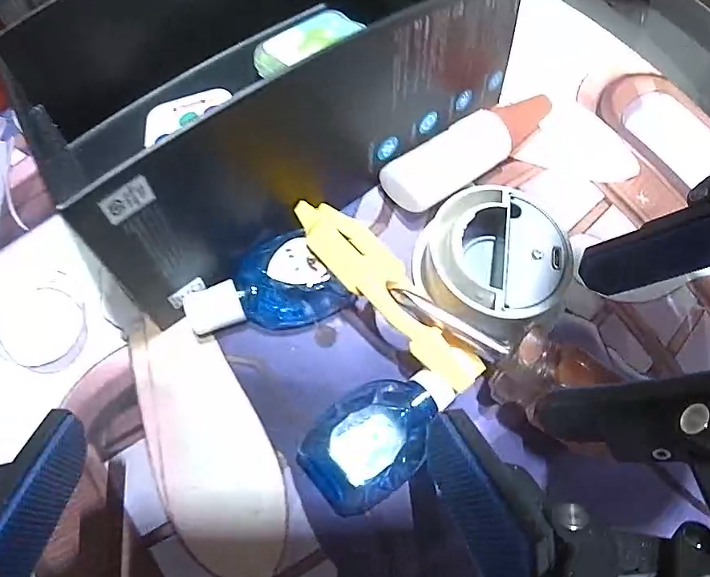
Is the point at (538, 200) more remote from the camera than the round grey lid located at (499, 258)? yes
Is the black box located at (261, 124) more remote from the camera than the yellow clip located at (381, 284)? no
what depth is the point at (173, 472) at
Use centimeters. ~14 cm
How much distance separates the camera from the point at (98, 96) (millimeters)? ~192 mm
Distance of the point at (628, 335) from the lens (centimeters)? ~16 cm
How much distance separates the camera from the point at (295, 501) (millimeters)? ~137 mm
